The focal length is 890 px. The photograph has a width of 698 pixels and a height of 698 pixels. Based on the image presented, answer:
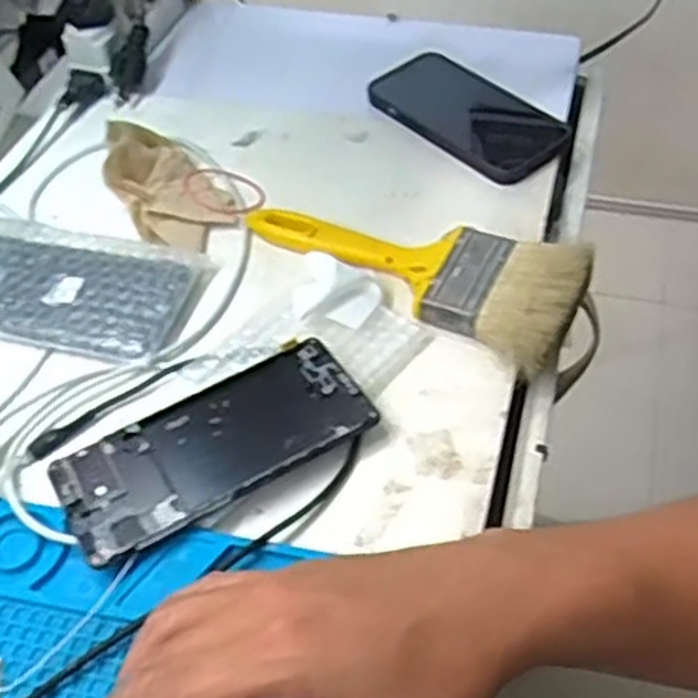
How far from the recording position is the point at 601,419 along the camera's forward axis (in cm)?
129.9

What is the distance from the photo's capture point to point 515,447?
1.578ft

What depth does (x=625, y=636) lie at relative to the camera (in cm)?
35.2

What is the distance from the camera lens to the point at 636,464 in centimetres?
130.2

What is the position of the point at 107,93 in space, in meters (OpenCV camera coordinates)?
(-0.186, -0.197, 0.696)

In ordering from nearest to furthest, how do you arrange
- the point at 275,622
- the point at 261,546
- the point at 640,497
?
the point at 275,622, the point at 261,546, the point at 640,497

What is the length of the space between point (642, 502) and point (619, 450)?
85mm

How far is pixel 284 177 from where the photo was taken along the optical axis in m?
0.640

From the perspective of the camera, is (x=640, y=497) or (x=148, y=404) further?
(x=640, y=497)

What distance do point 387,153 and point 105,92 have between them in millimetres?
230

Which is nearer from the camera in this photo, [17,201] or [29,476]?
[29,476]

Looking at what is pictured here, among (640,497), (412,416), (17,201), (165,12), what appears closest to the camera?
(412,416)

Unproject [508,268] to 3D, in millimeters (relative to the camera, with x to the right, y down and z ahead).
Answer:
(95, -47, 521)

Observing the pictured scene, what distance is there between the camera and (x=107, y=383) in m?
0.504

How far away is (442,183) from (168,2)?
0.336 metres

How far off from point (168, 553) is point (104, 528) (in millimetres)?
34

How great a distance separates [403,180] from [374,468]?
24.1 cm

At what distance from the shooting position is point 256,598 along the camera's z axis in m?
0.333

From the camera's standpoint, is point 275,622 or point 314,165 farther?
point 314,165

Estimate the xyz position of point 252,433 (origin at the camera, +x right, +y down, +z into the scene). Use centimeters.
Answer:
(-5.0, 4.4, 46.8)

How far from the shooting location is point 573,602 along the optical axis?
0.333 m

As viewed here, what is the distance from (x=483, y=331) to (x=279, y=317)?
4.75 inches

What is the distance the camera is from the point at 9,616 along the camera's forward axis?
0.420 meters
